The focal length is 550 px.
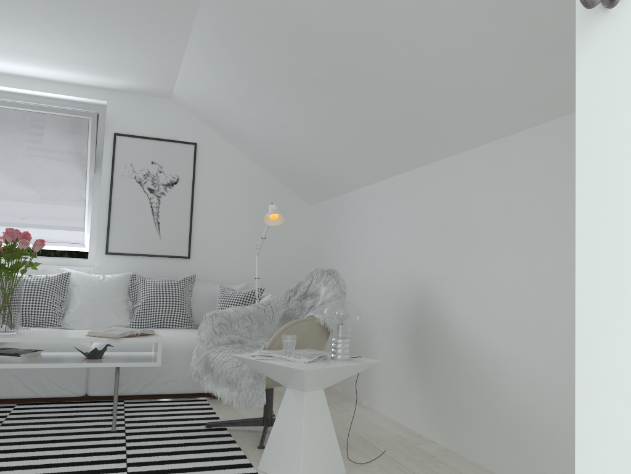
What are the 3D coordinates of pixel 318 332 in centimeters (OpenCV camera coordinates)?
(2, 54, 305)

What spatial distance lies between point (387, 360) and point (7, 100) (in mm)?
3654

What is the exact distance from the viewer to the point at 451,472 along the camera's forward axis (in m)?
2.60

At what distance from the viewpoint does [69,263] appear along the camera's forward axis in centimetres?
476

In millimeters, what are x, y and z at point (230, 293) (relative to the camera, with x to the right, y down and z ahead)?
(-669, 445, 4317)

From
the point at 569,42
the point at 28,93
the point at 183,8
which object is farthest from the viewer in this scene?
the point at 28,93

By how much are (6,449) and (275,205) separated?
197 centimetres

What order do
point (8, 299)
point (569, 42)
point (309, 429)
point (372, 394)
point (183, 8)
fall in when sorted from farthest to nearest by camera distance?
1. point (372, 394)
2. point (183, 8)
3. point (8, 299)
4. point (309, 429)
5. point (569, 42)

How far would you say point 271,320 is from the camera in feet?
11.4

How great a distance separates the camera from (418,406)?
3.29 meters

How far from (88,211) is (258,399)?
3037 millimetres

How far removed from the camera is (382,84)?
291cm

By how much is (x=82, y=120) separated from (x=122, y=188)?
662 millimetres

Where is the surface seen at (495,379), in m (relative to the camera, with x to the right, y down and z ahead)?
(0.87, 0.69, 2.65)

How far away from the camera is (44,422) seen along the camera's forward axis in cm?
316

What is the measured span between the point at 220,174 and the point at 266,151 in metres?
0.59

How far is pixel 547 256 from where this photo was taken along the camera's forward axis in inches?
93.7

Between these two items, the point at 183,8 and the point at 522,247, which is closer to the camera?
the point at 522,247

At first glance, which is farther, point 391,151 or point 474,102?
point 391,151

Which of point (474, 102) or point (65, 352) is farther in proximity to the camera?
point (65, 352)

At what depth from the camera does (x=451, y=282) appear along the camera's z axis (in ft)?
9.99

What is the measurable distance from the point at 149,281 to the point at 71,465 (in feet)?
6.86

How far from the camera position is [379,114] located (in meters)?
3.19
